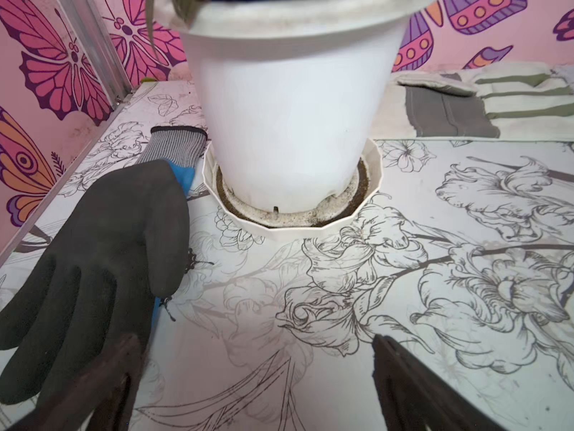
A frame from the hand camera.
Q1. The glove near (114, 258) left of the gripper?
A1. Yes

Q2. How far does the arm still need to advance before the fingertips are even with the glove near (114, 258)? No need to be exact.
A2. 8 cm

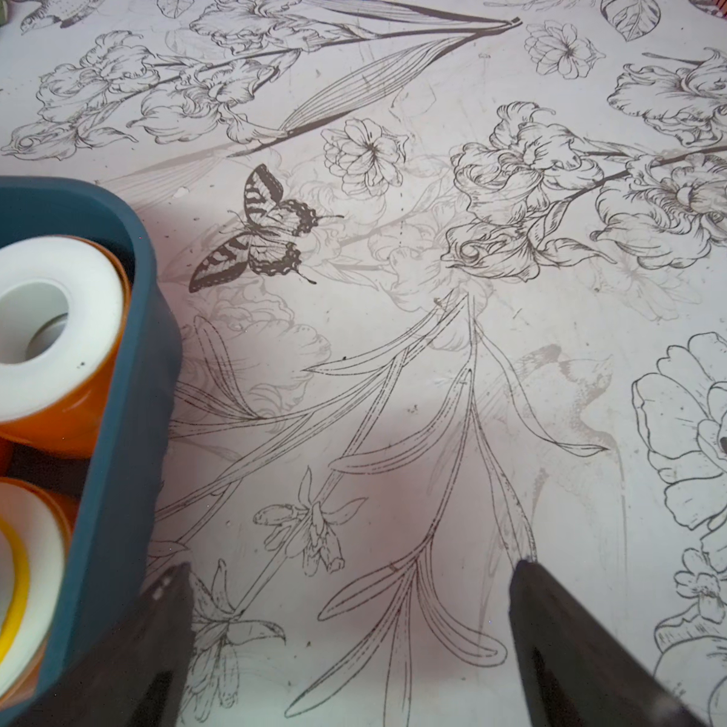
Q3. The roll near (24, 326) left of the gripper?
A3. Yes

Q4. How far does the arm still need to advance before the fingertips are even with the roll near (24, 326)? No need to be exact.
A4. 8 cm

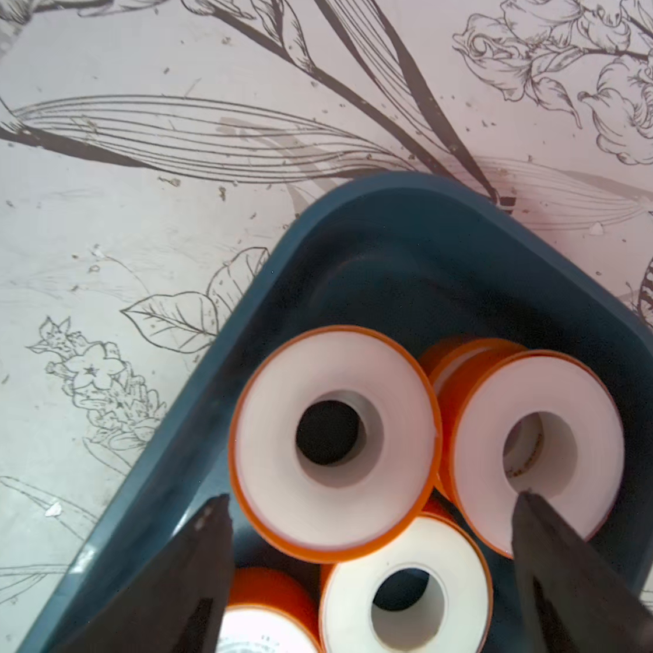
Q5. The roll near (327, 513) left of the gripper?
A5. Yes

